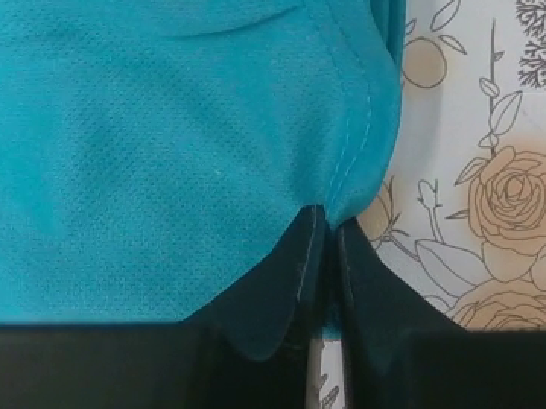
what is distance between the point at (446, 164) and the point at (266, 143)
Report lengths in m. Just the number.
0.05
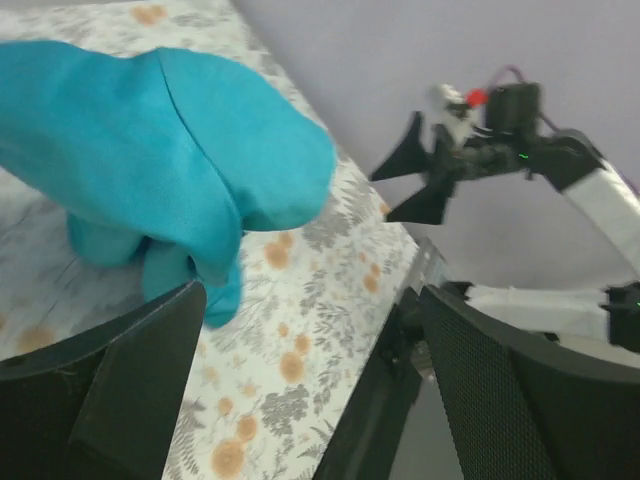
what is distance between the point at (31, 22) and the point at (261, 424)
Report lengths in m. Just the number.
0.60
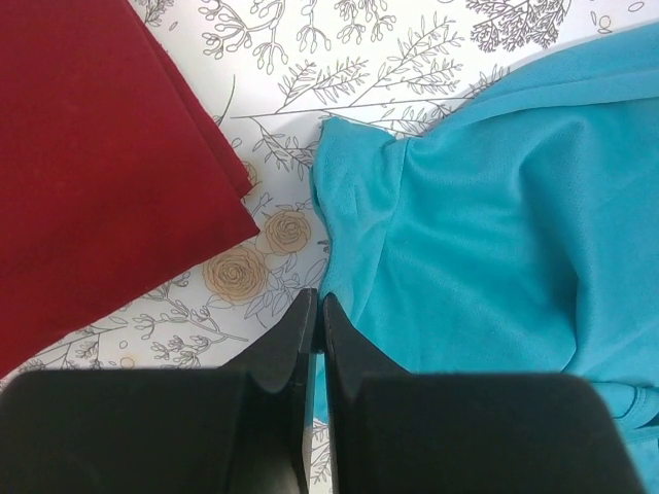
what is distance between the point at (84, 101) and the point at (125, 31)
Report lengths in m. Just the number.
0.04
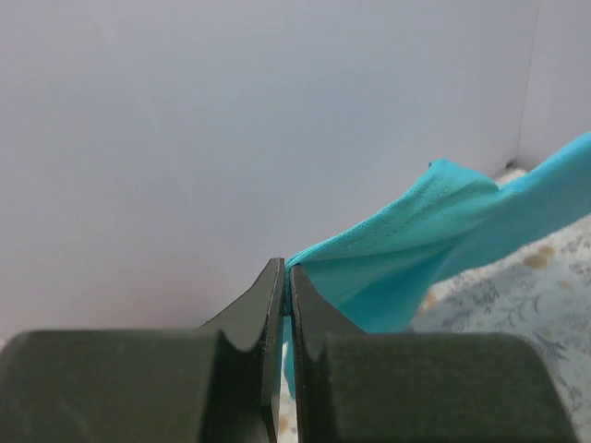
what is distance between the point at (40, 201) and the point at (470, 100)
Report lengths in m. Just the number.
0.86
